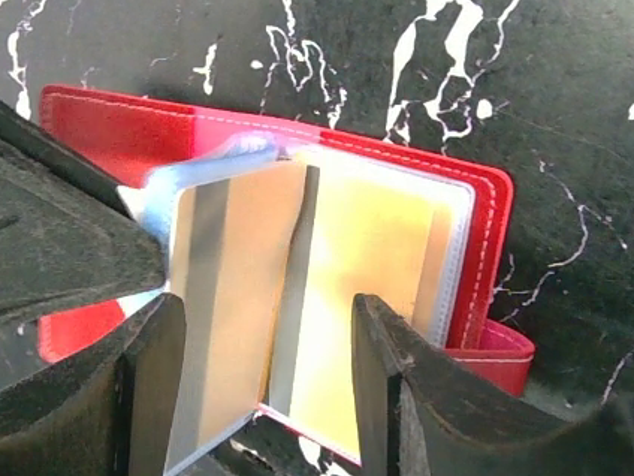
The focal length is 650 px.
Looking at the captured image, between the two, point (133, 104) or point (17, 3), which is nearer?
point (133, 104)

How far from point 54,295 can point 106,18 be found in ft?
0.413

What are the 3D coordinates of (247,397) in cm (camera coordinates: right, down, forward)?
(-2.2, 4.9, 20.1)

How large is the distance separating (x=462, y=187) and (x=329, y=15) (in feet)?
0.204

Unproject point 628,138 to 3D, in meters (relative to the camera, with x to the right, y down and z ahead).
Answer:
(0.072, -0.023, 0.152)

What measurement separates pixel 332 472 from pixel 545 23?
0.157 metres

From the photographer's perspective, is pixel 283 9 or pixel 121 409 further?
pixel 283 9

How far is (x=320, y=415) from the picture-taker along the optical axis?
0.659 feet

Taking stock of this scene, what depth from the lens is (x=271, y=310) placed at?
196 mm

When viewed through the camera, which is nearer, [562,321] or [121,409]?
[121,409]

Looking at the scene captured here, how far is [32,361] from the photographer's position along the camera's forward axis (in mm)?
312

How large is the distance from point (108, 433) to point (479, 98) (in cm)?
12.4

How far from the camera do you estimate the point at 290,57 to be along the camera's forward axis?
192mm

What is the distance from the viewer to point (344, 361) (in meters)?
0.193

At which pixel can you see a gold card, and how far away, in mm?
(239,268), 174 mm

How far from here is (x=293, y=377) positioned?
202 millimetres

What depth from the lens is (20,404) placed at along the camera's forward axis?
0.080 metres

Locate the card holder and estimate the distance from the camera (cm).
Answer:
(112,120), 20.7 cm

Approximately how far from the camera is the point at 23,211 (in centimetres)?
13.1
